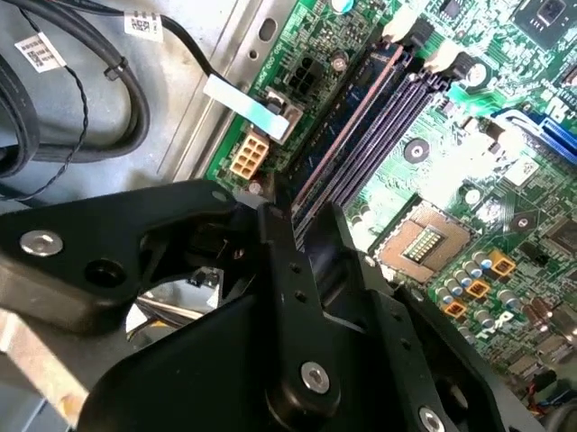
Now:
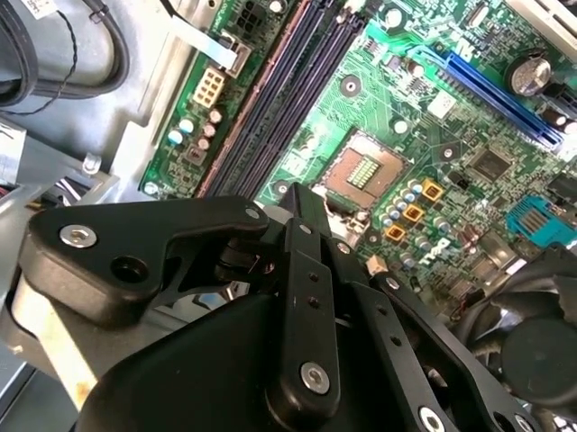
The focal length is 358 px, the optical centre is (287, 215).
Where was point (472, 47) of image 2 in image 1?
[566, 107]
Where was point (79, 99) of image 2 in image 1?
[88, 162]
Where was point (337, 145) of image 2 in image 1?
[395, 215]
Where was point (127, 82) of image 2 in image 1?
[146, 142]
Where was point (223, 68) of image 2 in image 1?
[267, 135]
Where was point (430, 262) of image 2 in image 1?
[489, 336]
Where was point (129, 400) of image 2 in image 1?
on the gripper
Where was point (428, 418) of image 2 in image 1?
on the gripper
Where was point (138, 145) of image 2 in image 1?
hidden
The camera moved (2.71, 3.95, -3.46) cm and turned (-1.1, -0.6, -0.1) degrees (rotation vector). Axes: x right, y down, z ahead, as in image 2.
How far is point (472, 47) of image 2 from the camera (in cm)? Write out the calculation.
Same point in image 1: (566, 107)
Lens distortion: small
With the camera's turn undone = (566, 107) rotated by (1.1, 0.6, 0.1) degrees = (574, 99)
Shift in x = 574 - 472 = 102 px
Pixels from centre = 574 - 287 = 287 px
Depth = (focal length * move right - pixels from centre * move ahead) / shift = (358 * 2.71 - 287 * (-3.46)) / 102 = (970.18 - (-993.02)) / 102 = 1963.2 / 102 = 19.2 cm
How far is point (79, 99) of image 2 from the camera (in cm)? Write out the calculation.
Same point in image 1: (88, 162)
Lens distortion: small
With the camera's turn undone = (88, 162) rotated by (1.1, 0.6, 0.1) degrees = (92, 155)
Shift in y = 155 - 99 = 56 px
Pixels from centre = 155 - 215 = -60 px
Depth = (focal length * move down - pixels from centre * move ahead) / shift = (358 * 3.95 - (-60) * (-3.46)) / 56 = (1414.1 - 207.6) / 56 = 1206.5 / 56 = 21.5 cm
